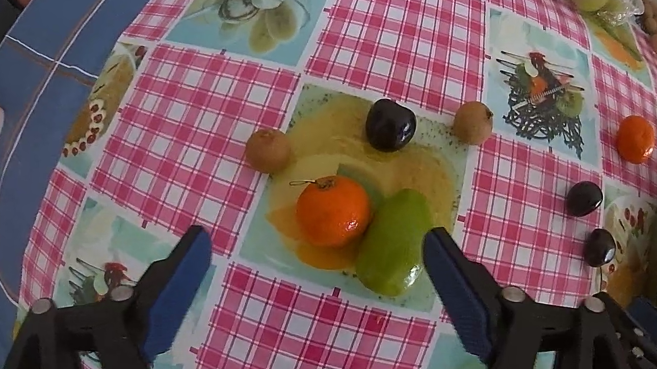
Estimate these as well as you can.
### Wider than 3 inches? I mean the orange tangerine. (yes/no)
No.

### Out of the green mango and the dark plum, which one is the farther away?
The dark plum.

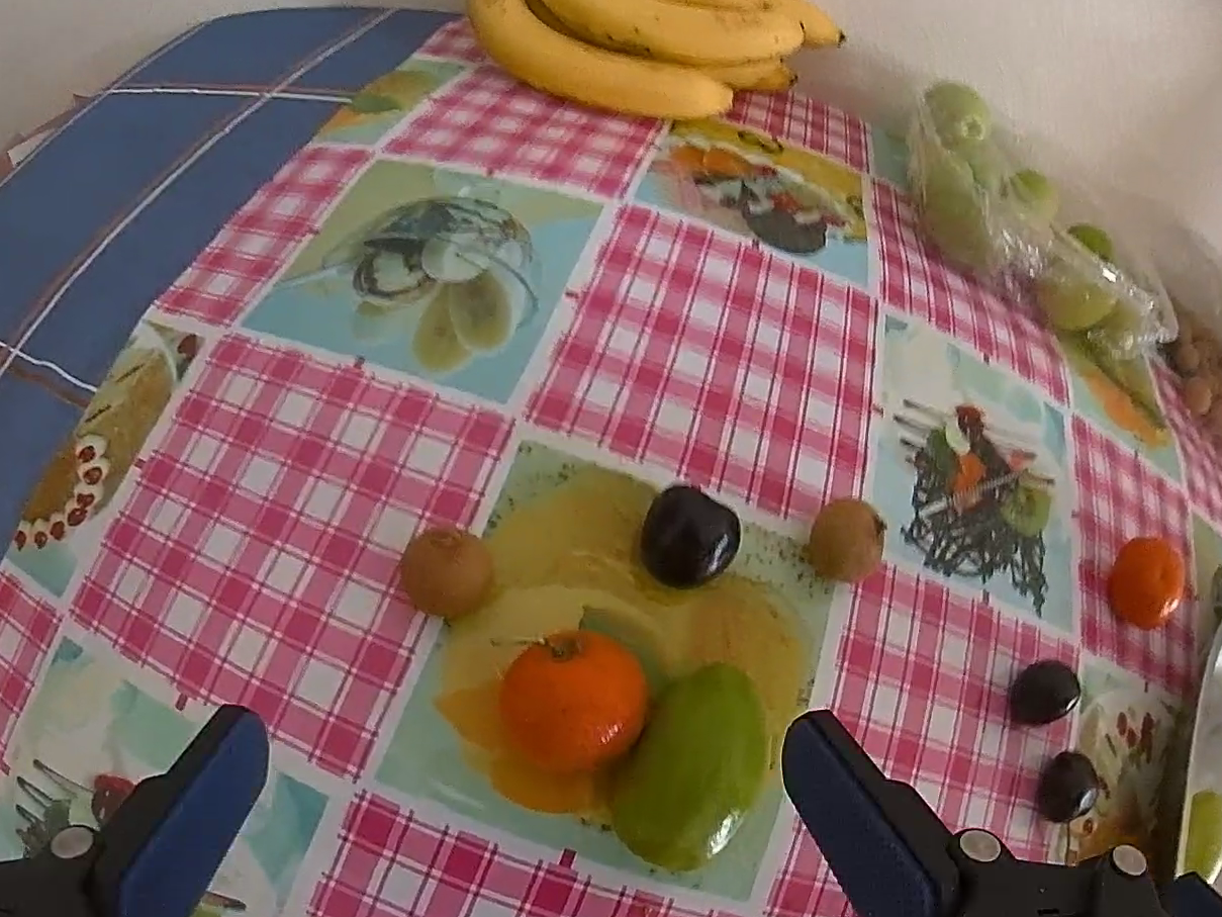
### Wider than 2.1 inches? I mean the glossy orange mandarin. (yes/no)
No.

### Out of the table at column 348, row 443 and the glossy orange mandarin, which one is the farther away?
The table.

